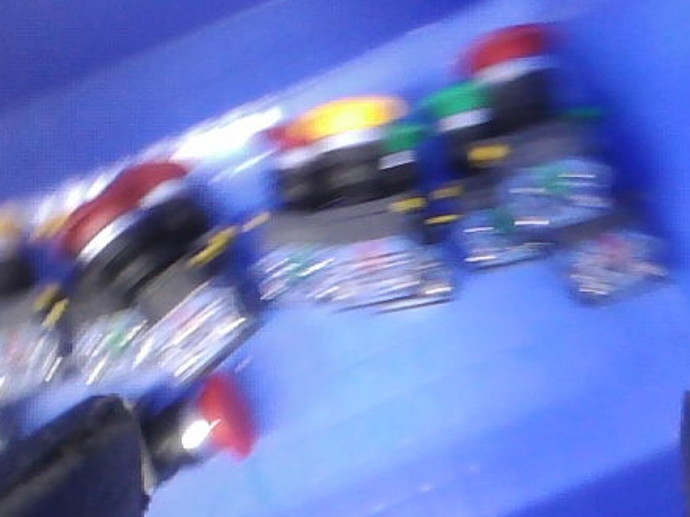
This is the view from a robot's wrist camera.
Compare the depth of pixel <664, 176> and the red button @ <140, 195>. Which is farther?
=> the red button @ <140, 195>
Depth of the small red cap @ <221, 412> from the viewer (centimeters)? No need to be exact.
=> about 30 centimeters
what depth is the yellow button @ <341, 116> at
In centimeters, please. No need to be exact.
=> about 30 centimeters
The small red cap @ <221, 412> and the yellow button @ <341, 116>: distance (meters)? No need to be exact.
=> about 0.12 meters
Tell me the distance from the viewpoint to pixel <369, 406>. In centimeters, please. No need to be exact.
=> about 32 centimeters
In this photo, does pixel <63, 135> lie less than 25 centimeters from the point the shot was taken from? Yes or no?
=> no
